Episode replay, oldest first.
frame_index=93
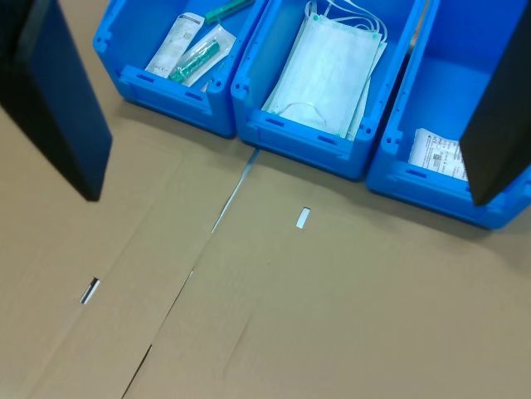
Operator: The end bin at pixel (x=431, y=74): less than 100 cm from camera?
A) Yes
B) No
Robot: A) Yes
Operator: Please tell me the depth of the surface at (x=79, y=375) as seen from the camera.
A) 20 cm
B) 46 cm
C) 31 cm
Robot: B) 46 cm
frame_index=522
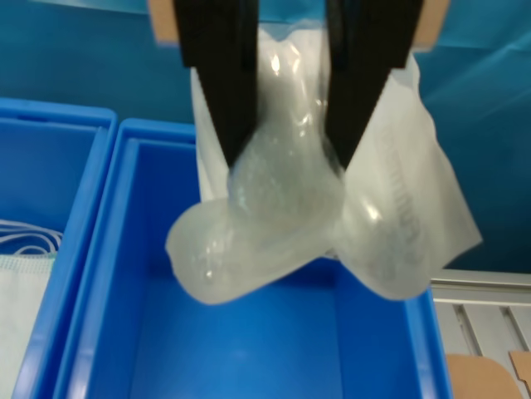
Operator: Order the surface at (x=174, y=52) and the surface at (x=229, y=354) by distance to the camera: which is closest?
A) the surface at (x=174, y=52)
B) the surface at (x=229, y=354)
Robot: B) the surface at (x=229, y=354)
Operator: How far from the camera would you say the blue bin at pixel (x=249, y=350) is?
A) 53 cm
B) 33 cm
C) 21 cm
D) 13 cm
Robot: B) 33 cm
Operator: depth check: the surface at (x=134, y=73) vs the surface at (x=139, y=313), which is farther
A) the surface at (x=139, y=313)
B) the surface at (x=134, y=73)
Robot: B) the surface at (x=134, y=73)
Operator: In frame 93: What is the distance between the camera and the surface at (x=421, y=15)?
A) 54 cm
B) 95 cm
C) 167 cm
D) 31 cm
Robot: A) 54 cm
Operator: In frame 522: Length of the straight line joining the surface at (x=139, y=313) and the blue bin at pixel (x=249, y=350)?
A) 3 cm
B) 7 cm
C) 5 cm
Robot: B) 7 cm
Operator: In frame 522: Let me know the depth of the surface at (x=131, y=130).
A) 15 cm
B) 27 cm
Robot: B) 27 cm
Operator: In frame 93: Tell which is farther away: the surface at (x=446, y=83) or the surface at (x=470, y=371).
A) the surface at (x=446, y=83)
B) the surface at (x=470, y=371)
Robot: A) the surface at (x=446, y=83)
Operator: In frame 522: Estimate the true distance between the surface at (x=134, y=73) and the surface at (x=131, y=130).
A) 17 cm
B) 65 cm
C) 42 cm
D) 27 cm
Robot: A) 17 cm
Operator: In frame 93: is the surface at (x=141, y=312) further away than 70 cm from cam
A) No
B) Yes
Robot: A) No
